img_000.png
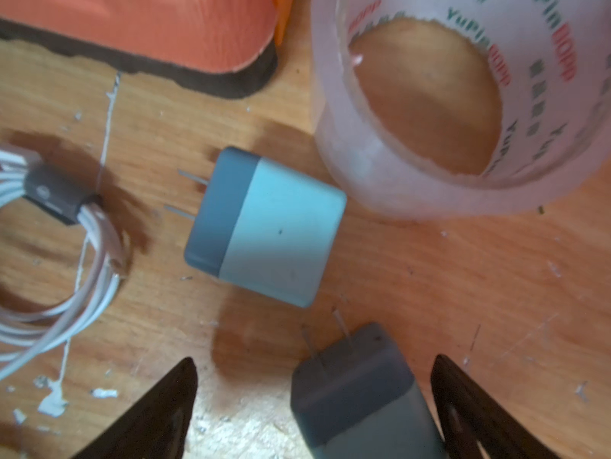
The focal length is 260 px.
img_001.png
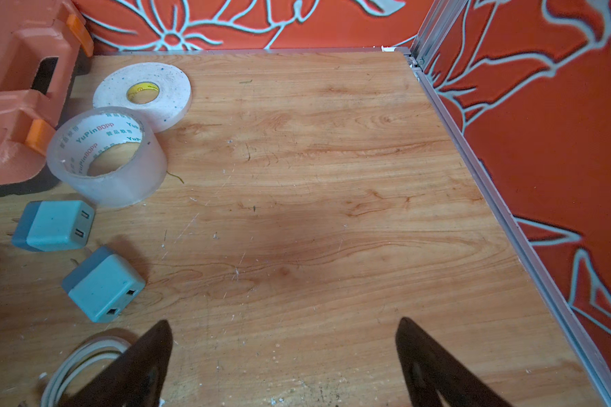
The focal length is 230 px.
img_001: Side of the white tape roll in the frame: left.
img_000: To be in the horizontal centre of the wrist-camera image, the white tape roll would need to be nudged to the left.
